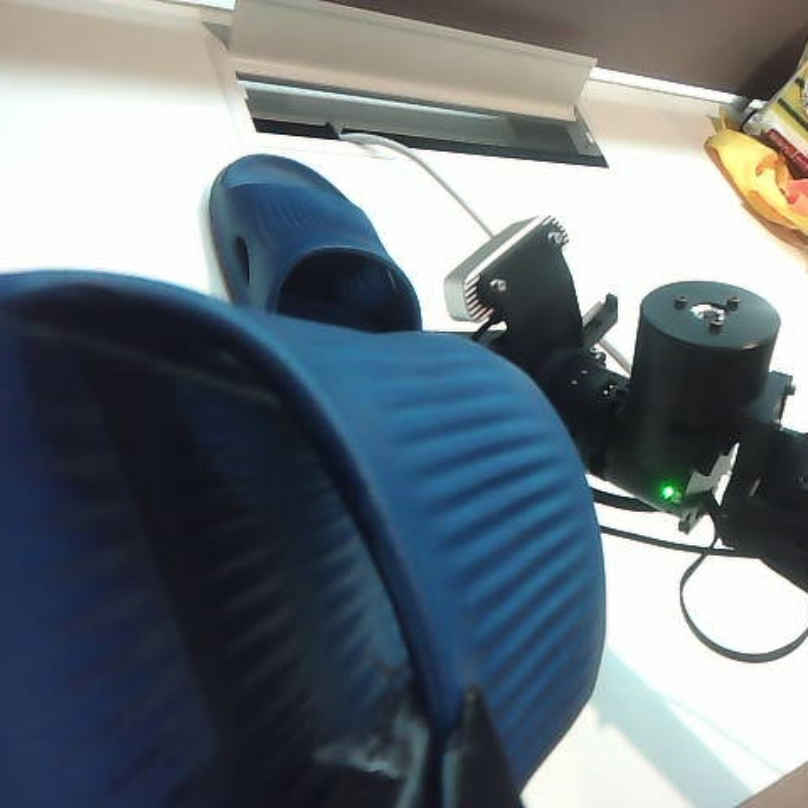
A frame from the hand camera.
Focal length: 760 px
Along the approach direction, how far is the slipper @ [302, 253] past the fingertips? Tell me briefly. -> The slipper @ [302, 253] is 37.4 centimeters ahead.
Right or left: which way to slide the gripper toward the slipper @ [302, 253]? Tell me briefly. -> Easy: left.
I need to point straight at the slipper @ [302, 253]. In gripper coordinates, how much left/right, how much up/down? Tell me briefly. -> Move 11.9 centimeters to the left and 6.1 centimeters down.
